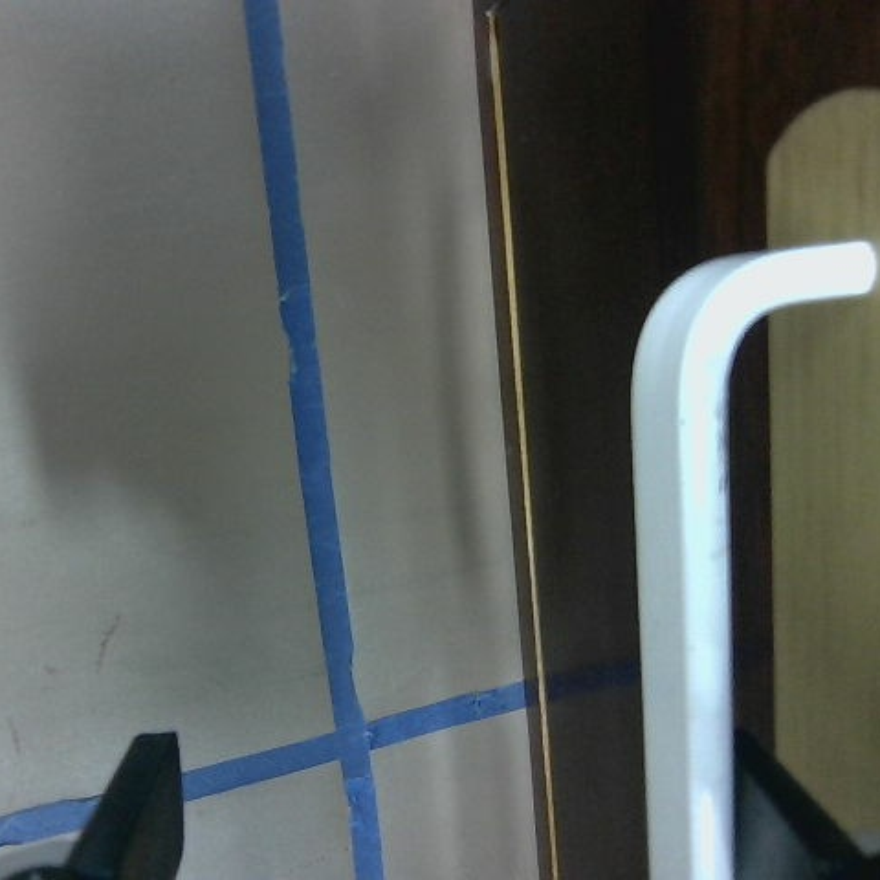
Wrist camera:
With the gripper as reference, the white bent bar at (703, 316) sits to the right.
